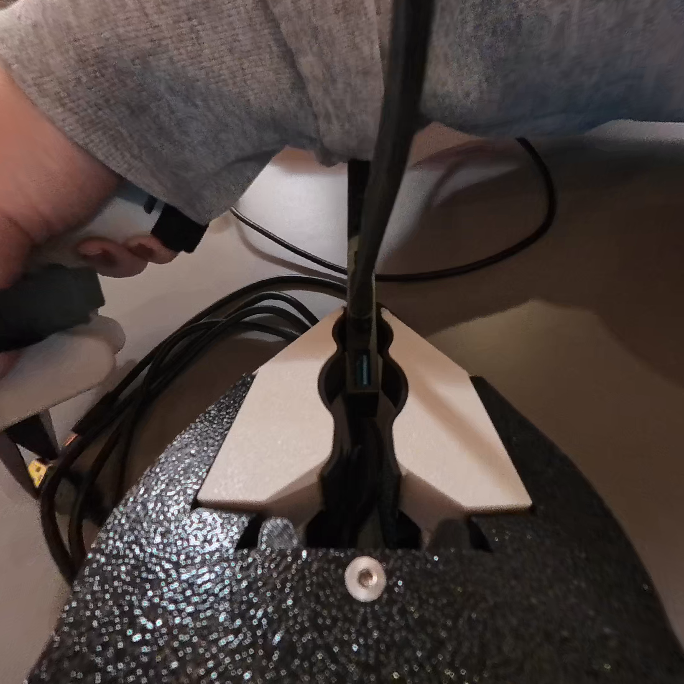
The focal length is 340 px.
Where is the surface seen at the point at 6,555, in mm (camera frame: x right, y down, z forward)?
(-161, 103, 173)

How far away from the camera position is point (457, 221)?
0.202 metres

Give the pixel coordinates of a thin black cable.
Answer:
[536,235]

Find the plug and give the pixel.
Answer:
(37, 471)

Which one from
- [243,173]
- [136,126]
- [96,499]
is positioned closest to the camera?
[136,126]

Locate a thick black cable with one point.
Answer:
(399, 95)

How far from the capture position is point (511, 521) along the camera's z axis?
0.059 metres

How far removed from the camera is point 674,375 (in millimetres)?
139

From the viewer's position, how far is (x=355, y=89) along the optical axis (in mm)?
116

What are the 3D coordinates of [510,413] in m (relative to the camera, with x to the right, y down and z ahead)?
(0.042, 0.018, 0.081)

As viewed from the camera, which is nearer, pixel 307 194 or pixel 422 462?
pixel 422 462

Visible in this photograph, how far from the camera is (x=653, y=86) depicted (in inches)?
5.03

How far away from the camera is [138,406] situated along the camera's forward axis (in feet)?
0.598

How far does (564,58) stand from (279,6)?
0.327 ft

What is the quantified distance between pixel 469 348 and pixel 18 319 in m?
0.184

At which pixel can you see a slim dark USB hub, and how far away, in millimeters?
(363, 368), 110 millimeters

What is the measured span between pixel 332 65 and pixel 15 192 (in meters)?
0.112

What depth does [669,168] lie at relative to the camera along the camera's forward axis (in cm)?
18.5

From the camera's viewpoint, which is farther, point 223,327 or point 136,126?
point 223,327

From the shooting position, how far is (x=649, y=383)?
0.460 feet

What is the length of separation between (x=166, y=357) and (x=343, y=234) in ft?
0.419

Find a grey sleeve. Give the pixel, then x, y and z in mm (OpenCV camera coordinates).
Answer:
[220, 52], at (-36, -88, 105)
